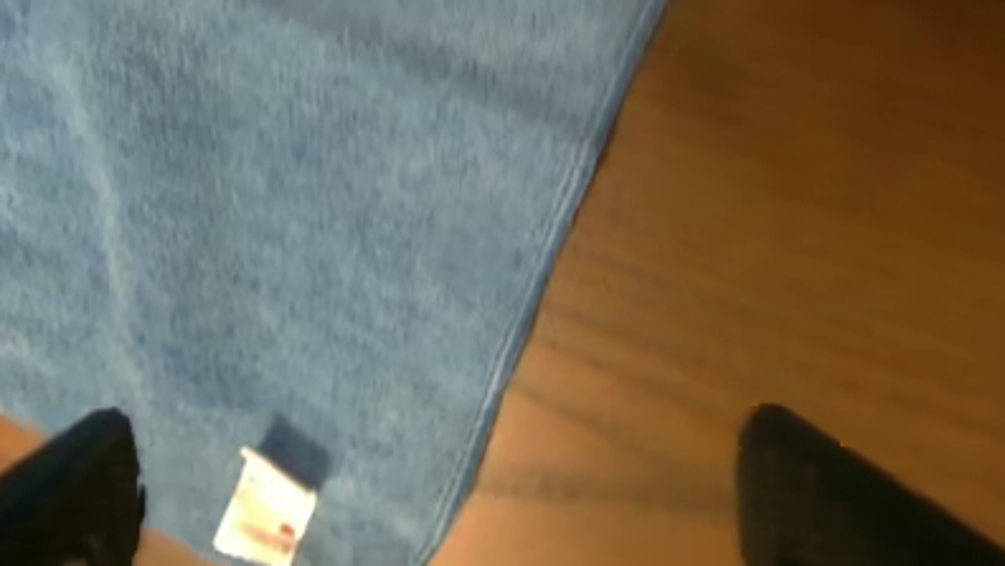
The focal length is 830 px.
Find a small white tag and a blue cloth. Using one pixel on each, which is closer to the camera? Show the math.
Small white tag: at (262, 526), depth ≈ 22.5 cm
Blue cloth: at (143, 8), depth ≈ 20.4 cm
Compare the depths: 20.4 < 22.5
Answer: blue cloth
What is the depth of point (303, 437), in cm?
21.6
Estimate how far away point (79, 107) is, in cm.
21.5
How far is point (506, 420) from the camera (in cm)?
19.9
